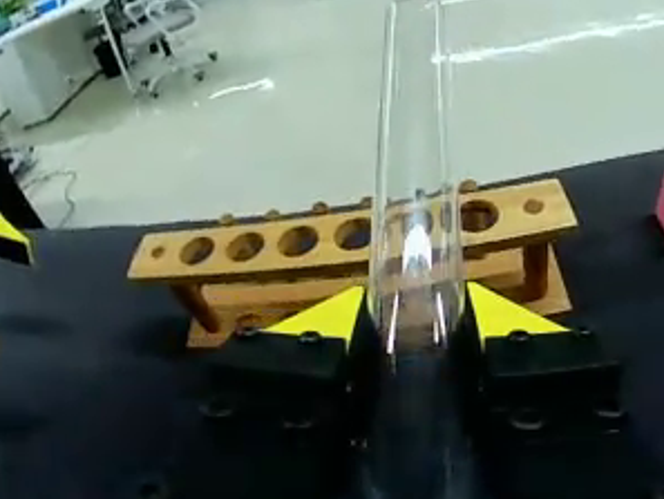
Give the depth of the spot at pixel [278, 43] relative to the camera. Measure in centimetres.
295.5 centimetres.
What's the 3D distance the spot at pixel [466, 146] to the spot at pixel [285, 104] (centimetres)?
101.9 centimetres.
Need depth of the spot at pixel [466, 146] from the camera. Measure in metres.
1.698 metres.
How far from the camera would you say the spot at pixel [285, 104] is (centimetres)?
229.9 centimetres.
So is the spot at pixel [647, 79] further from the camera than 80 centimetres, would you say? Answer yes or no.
Yes.
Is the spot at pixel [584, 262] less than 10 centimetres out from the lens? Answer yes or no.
No.
